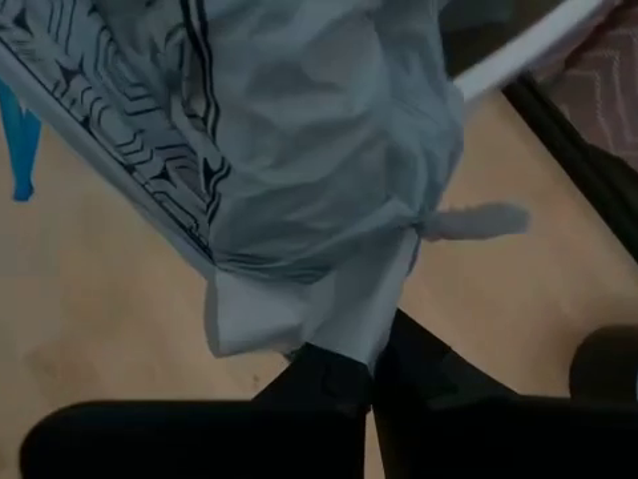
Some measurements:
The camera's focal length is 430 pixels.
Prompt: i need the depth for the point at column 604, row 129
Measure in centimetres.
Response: 99.8 centimetres from the camera.

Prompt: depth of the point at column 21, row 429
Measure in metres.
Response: That's 0.324 metres.

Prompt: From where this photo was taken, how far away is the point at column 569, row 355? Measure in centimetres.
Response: 35.3 centimetres or so.

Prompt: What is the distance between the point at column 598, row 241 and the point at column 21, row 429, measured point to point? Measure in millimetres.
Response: Around 498 millimetres.

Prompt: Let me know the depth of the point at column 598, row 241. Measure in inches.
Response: Roughly 14.8 inches.

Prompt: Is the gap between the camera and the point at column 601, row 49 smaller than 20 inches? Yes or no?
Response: no

